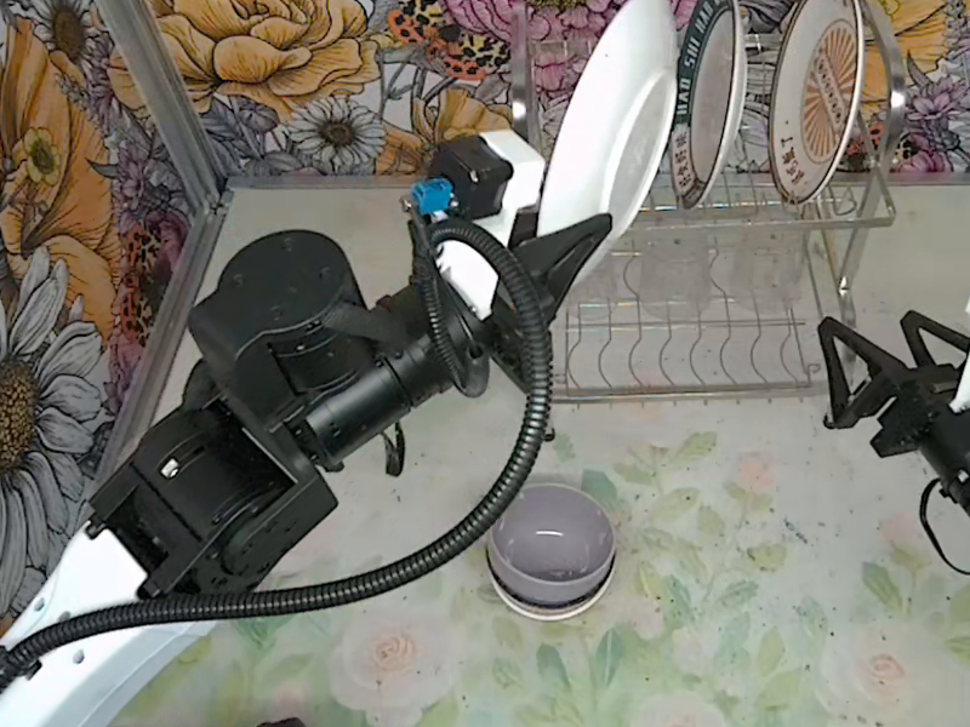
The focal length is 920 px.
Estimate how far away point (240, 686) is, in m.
0.829
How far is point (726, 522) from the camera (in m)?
0.934
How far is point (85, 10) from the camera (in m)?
1.011
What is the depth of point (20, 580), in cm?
88.1
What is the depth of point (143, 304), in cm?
112.6
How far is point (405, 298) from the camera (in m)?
0.480
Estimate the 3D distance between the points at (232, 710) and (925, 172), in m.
1.060
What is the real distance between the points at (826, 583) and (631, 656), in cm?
20.2
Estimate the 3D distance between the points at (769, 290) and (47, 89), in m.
0.783
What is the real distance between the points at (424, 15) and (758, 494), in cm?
66.9
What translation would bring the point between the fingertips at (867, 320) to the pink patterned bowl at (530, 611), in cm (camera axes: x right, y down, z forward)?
-26.9, 26.0, 9.3
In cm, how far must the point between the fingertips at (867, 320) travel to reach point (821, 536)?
31.2
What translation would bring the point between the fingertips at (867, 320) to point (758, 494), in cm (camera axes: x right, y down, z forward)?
-4.6, 19.5, 24.0
